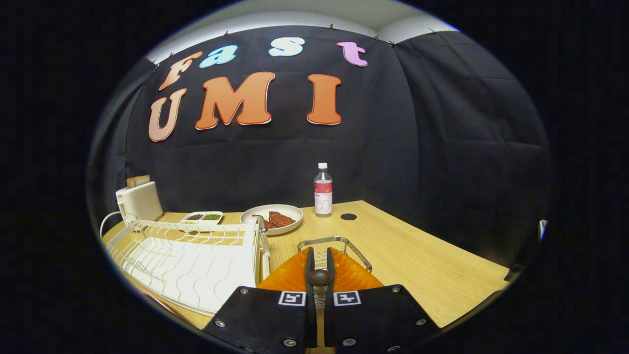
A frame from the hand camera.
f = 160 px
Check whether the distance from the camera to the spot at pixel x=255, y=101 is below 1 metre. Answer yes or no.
Yes

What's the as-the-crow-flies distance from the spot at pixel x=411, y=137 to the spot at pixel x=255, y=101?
Around 78.7 centimetres

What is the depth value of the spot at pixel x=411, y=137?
Around 71.8 centimetres

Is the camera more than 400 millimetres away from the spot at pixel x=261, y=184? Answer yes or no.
Yes

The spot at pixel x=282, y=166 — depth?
Around 65.3 centimetres

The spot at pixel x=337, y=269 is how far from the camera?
Around 10.2 centimetres

